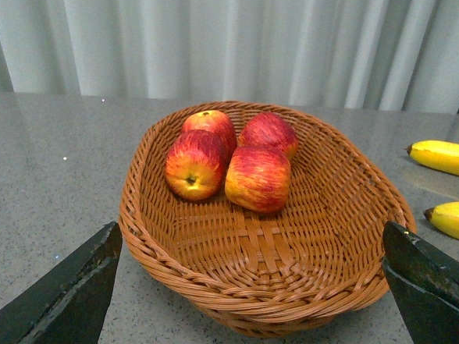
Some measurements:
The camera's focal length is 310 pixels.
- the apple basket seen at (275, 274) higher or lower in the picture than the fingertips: Lower.
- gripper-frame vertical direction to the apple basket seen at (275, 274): Down.
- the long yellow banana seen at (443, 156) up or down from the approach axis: Down.
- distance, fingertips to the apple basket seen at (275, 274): 17cm.
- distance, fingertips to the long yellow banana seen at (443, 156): 44cm.
